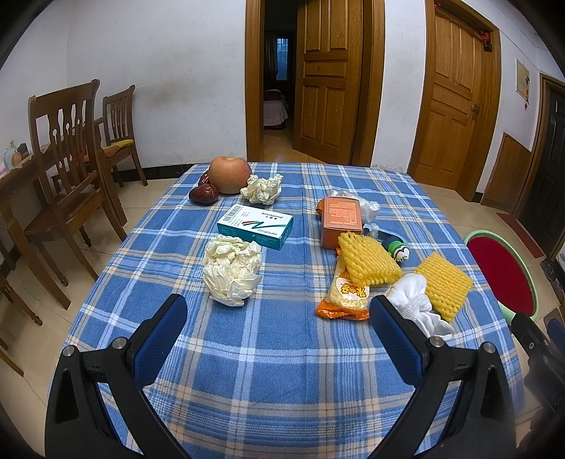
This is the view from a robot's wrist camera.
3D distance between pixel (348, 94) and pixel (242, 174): 168.0 cm
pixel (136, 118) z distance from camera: 135.3 cm
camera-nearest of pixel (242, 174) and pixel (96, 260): pixel (242, 174)
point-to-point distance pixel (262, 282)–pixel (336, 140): 190.5 cm
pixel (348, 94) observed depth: 147.7 cm
